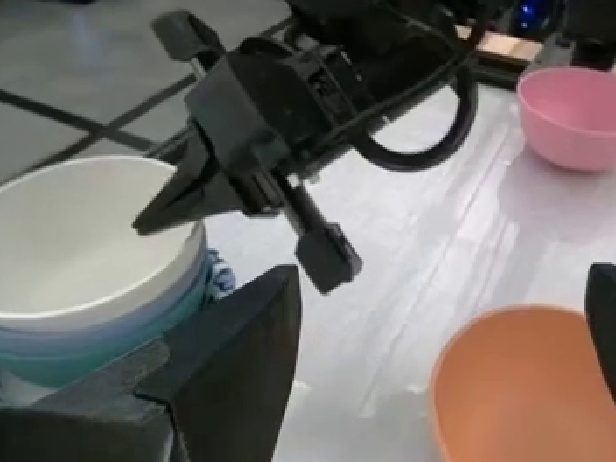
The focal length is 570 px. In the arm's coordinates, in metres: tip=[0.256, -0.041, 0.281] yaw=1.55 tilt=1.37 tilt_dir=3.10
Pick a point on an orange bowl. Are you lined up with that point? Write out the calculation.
Orange bowl: pixel (536, 445)
Where the gripper would land if lowered straight down: below the image
Gap right in the image ≈ 0.112 m
Gap up in the image ≈ 0.151 m
Image right, in the arm's axes = (cos(yaw), sin(yaw)) = (cos(1.55), sin(1.55)) = (0.021, 1.000)
Image up, in the arm's axes = (-sin(yaw), cos(yaw)) = (-1.000, 0.021)
Move = gap right × image right + gap up × image up = 0.112 × (0.021, 1.000) + 0.151 × (-1.000, 0.021) = (-0.149, 0.115) m
New position = tip + move = (0.256, -0.041) + (-0.149, 0.115) = (0.107, 0.074) m
Length of the move = √((-0.149)² + 0.115²) = 0.188 m
Lined up (within 0.02 m)? 0.188 ≥ 0.02, so no
